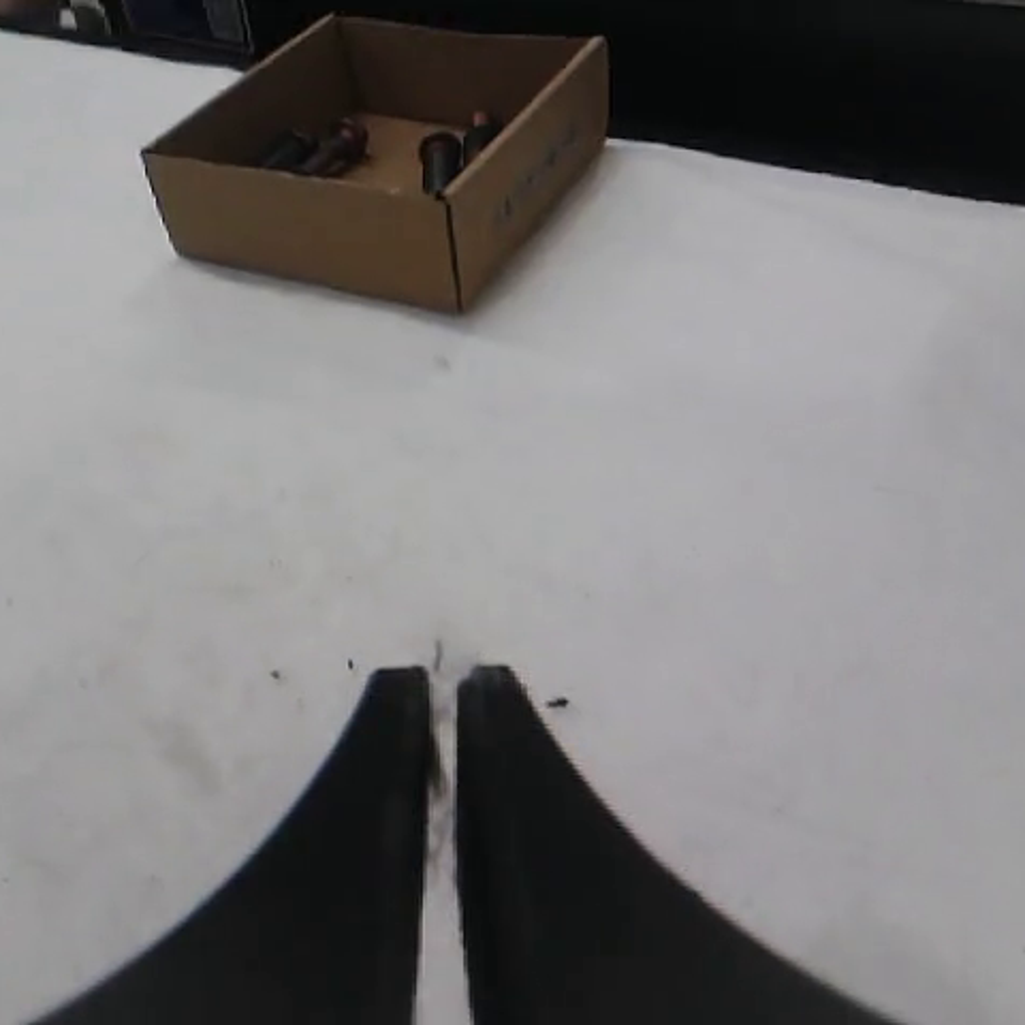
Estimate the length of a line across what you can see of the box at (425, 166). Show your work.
True size ≈ 18.3 cm
Opposite edges: (153, 144), (581, 180)
Size in the image = √((581 − 153)² + (180 − 144)²) = 430 px
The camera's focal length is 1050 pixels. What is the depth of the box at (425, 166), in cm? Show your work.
Depth = focal length × true size ÷ size in the image = 1050 × 18.3 ÷ 430 = 44.7 cm
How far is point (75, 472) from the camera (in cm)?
36.2
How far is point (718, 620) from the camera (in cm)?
29.2
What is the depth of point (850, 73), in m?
0.476
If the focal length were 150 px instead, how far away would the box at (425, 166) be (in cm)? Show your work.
Depth = focal length × true size ÷ size in the image = 150 × 18.3 ÷ 430 = 6.4 cm
